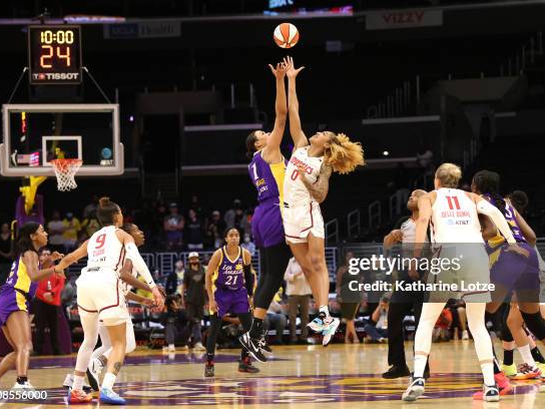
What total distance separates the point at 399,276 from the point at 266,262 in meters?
2.18

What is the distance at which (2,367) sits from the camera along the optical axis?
37.3 ft

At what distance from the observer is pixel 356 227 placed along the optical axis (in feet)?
103

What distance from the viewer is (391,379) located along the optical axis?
1214cm

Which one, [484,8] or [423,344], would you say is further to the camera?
[484,8]

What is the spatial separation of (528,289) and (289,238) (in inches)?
96.8

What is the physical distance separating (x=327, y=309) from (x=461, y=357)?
21.7 ft

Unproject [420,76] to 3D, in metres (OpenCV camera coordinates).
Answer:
(5.25, -4.54, 36.67)

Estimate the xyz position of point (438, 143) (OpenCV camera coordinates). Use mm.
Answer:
(5343, -1953, 33236)

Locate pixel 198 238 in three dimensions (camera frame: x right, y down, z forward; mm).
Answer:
(-1949, 889, 27362)

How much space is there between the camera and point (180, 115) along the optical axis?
3547 cm

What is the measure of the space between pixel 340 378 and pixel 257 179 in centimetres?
325

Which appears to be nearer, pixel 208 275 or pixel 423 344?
pixel 423 344

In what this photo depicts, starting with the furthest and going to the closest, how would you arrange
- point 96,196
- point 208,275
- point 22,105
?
point 96,196, point 22,105, point 208,275

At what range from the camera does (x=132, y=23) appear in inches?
1385

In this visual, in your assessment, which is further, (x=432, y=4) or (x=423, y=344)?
(x=432, y=4)

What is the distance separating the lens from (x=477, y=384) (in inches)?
444

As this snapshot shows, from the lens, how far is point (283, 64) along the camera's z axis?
10.0m

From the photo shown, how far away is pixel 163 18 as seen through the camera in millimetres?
35346

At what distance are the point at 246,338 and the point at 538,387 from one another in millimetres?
3090

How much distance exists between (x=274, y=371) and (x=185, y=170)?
20.5 m

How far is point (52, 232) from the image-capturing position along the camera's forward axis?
1076 inches

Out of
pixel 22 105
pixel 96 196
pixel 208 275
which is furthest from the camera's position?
pixel 96 196
